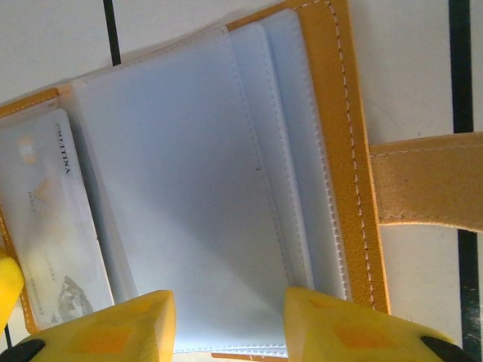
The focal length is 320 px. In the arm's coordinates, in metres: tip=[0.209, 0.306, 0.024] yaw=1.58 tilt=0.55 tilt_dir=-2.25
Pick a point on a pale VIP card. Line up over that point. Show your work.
Pale VIP card: at (29, 151)
Going straight down, the gripper lands at: (235, 299)
Error right in the image ≈ -0.088 m
Error up in the image ≈ 0.046 m
Image right, in the arm's axes = (cos(yaw), sin(yaw)) = (cos(1.58), sin(1.58)) = (-0.009, 1.000)
Image up, in the arm's axes = (-sin(yaw), cos(yaw)) = (-1.000, -0.009)
Move = error right × image right + error up × image up = -0.088 × (-0.009, 1.000) + 0.046 × (-1.000, -0.009) = (-0.045, -0.088) m
Target = tip + move = (0.209, 0.306) + (-0.045, -0.088) = (0.164, 0.218) m
Distance to move = √((-0.045)² + (-0.088)²) = 0.099 m
Lined up before the move (within 0.02 m)? 0.099 ≥ 0.02, so no
